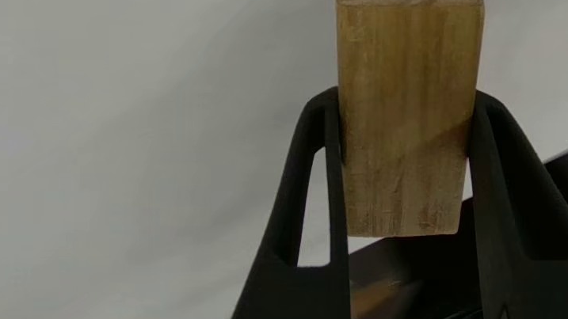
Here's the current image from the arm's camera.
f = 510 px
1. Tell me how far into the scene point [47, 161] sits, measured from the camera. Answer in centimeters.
23.6 centimetres
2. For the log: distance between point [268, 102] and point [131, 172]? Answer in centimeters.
7.0 centimetres
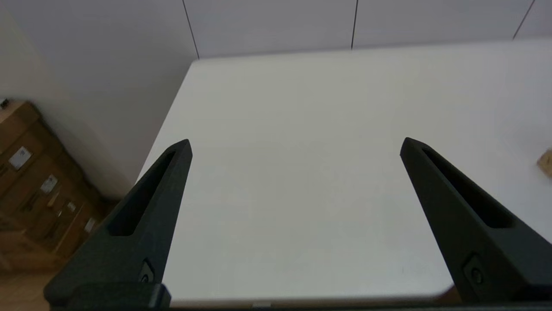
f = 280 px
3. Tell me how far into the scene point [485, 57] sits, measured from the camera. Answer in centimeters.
64.4 centimetres
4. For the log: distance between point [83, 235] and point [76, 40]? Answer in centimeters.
84.0 centimetres
